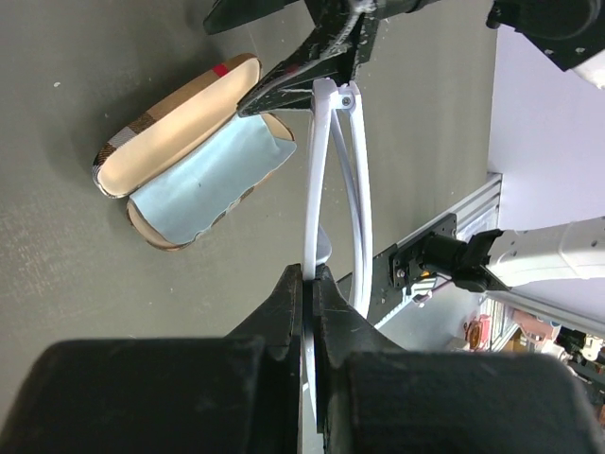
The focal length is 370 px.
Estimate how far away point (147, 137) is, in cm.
25.5
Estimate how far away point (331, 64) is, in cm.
23.5
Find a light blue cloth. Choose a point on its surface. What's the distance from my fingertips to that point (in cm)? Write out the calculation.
Where the fingertips would meet: at (309, 275), depth ≈ 14.9 cm
Light blue cloth: at (181, 202), depth ≈ 30.5 cm
Ahead = object depth - fingertip depth = 30.5 - 14.9 = 15.6 cm
Right of the fingertips ≈ -10.5 cm
Down from the fingertips ≈ -4.0 cm
Total distance = √(ahead² + right² + down²) = √(15.6² + (-10.5)² + (-4.0)²) = 19.2 cm
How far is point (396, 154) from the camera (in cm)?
53.2
